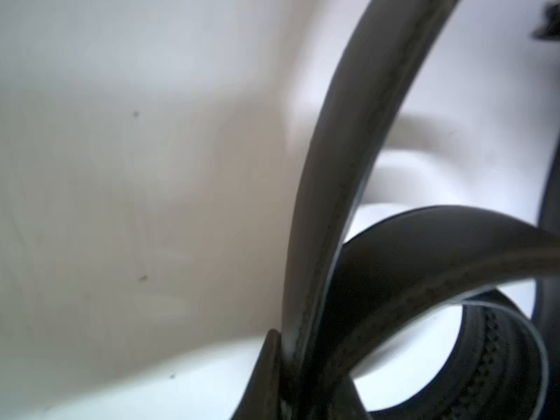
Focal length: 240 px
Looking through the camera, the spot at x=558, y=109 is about 133 millimetres away.
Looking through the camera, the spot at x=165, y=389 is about 103 millimetres away.
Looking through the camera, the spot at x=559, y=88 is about 128 millimetres away.
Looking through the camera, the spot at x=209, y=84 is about 75 millimetres away.
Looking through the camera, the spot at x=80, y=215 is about 76 millimetres away.
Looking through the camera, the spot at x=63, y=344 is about 86 millimetres away.
